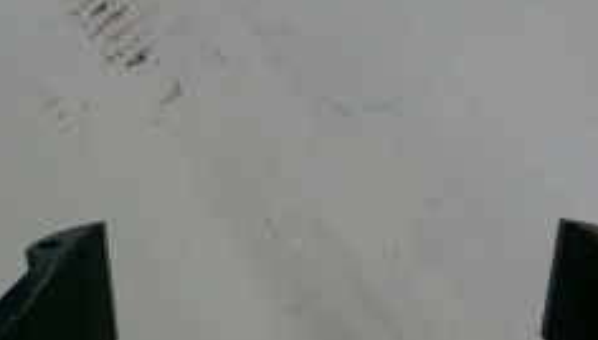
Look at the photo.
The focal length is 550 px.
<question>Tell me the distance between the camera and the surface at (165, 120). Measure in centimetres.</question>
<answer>30.1 cm</answer>
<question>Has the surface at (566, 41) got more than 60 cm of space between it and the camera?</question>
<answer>nope</answer>
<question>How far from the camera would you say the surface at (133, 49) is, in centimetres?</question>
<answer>32.0 cm</answer>
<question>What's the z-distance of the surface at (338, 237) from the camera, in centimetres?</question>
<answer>26.9 cm</answer>
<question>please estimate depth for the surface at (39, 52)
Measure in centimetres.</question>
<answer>32.5 cm</answer>
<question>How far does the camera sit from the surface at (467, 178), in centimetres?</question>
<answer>27.7 cm</answer>
